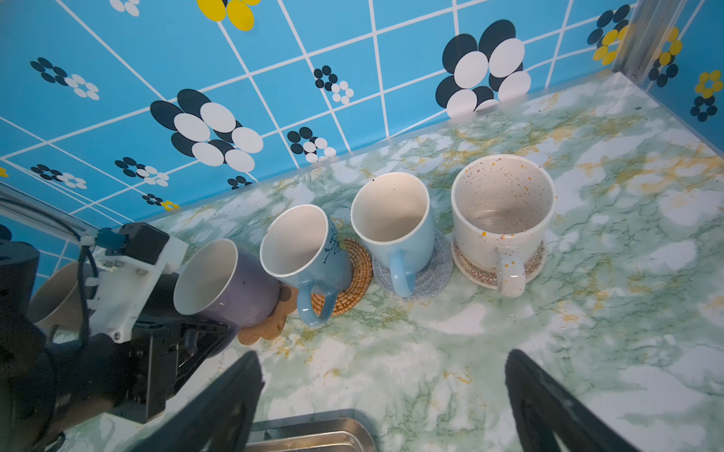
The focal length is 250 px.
Where along the depth axis is the point at x=591, y=228, counting from the camera? Answer in a sentence.
Looking through the camera, the point at x=591, y=228 is about 29.2 centimetres away.

Compute the depth of the point at x=463, y=228 in camera coordinates. Answer in a sentence.
Seen from the camera, the point at x=463, y=228 lies at a depth of 24.1 centimetres.

How far into the scene is the point at x=320, y=335, counting from the camera? Answer in a sentence.
The point at x=320, y=335 has a depth from the camera of 32.1 centimetres.

How far is the point at x=237, y=253 from where the picture was taken? Tell me briefly.
The depth of the point at x=237, y=253 is 29.6 centimetres.

Which sits closer to the camera, the point at x=347, y=402 or the point at x=357, y=81, in this frame? Answer in a sentence.
Of the point at x=347, y=402 and the point at x=357, y=81, the camera is closer to the point at x=347, y=402.

does the point at x=519, y=66 sit further than 55 centimetres away from the lens
True or false?
false

